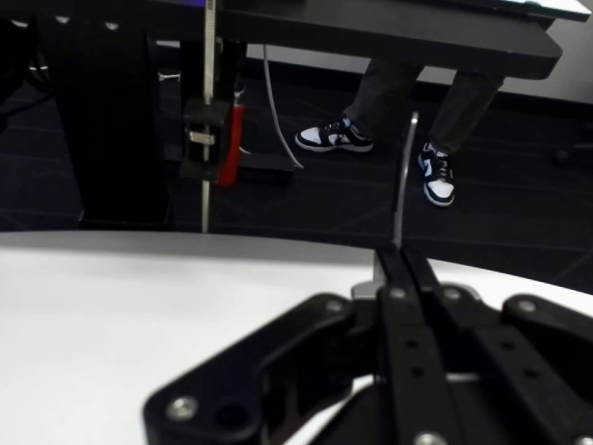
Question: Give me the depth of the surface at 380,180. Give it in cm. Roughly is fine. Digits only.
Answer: 156

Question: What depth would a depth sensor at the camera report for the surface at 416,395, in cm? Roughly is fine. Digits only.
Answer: 8

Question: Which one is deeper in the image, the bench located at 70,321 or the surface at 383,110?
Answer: surface at 383,110

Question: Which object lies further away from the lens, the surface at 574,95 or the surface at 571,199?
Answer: surface at 574,95

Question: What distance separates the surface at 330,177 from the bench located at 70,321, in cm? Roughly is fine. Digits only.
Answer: 130

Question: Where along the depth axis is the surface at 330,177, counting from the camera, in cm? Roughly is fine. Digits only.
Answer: 151

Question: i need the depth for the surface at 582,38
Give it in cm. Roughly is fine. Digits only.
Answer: 192

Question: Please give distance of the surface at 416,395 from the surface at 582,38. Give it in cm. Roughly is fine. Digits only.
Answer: 235

